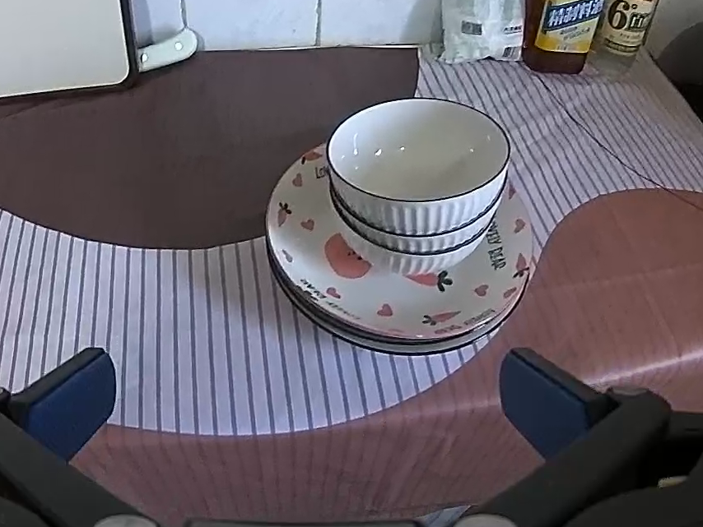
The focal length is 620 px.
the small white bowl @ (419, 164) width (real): 111 mm.
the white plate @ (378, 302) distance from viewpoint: 422 mm.
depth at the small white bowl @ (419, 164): 403 mm.
